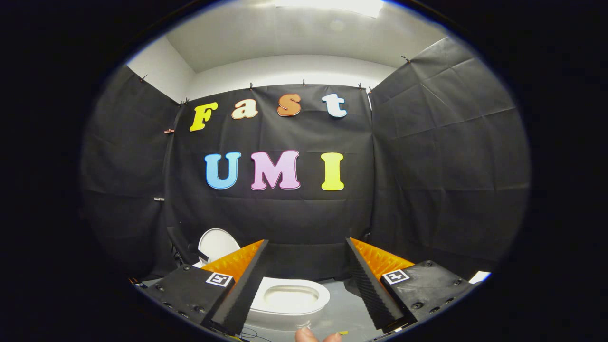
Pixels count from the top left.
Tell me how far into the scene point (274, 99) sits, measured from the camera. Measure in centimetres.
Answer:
112.1 cm, roughly.
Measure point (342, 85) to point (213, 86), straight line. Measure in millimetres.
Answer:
Roughly 1345 mm.
